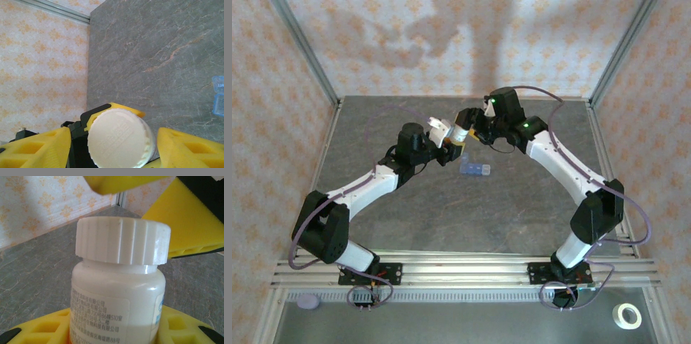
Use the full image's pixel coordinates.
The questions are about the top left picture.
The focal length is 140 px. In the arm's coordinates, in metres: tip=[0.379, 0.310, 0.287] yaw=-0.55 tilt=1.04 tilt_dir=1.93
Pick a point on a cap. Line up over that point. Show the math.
Cap: at (119, 140)
Going straight down, the gripper lands at: (117, 133)
Offset right in the picture ≈ 0.001 m
Offset up in the picture ≈ -0.004 m
Picture right, in the arm's axes = (cos(yaw), sin(yaw)) = (cos(-0.55), sin(-0.55)) = (0.853, -0.523)
Picture up, in the arm's axes = (-sin(yaw), cos(yaw)) = (0.523, 0.853)
Move = offset right · picture right + offset up · picture up = 0.001 · (0.853, -0.523) + (-0.004) · (0.523, 0.853) = (-0.001, -0.004) m
New position = tip + move = (0.379, 0.310) + (-0.001, -0.004) = (0.378, 0.306) m
Distance to move = √((-0.001)² + (-0.004)²) = 0.004 m
Lined up before moving (within 0.02 m)? 0.004 < 0.02, so yes
